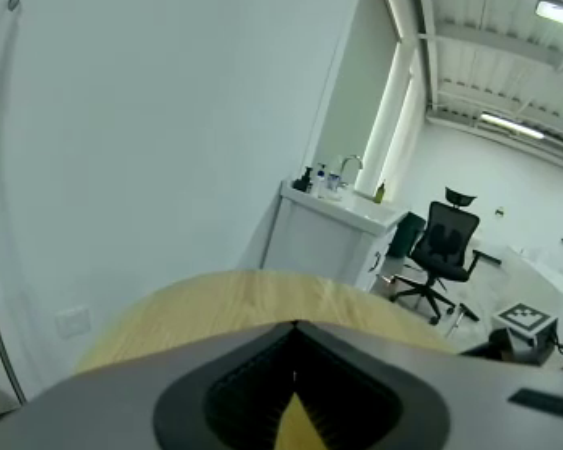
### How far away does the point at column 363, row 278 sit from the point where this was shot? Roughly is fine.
1.12 m

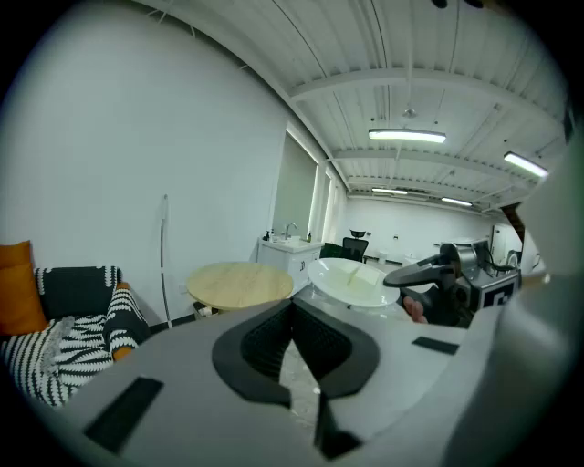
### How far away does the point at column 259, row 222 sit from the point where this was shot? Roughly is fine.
1.59 m

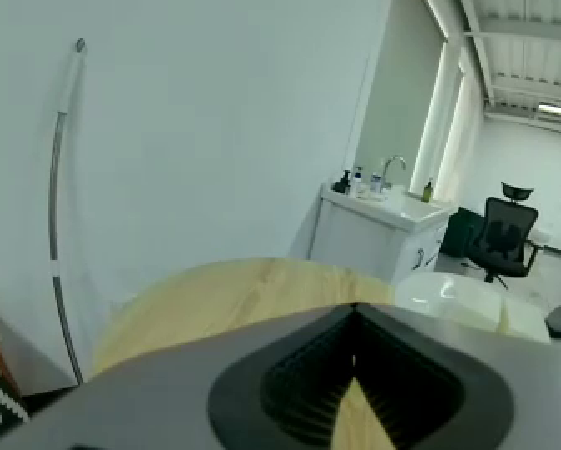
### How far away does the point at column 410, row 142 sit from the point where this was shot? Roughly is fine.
1.97 m

